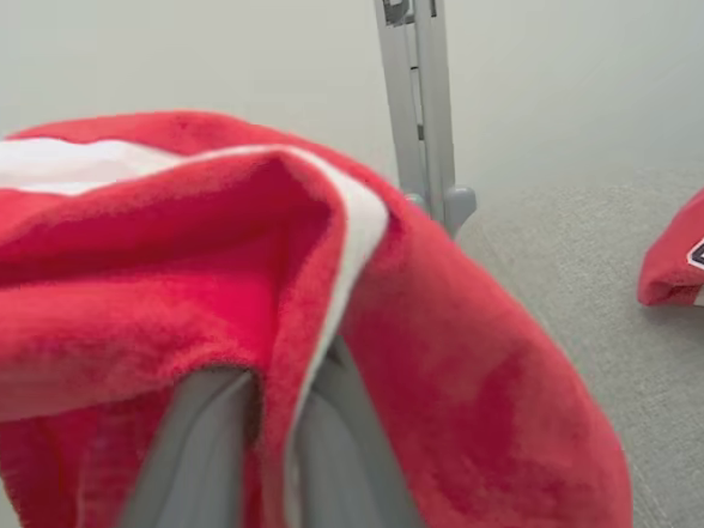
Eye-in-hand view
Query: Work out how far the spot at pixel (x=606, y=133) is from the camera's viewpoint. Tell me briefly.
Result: Approximately 82.1cm.
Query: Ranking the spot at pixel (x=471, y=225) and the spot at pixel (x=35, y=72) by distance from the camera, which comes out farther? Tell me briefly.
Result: The farther one is the spot at pixel (x=35, y=72).
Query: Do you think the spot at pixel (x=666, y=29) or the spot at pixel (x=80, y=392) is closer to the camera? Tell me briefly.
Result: The spot at pixel (x=80, y=392) sits closer.
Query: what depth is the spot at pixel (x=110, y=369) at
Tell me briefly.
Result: About 9.0cm.
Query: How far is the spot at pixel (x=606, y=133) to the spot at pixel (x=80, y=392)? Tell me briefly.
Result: Looks like 84.0cm.
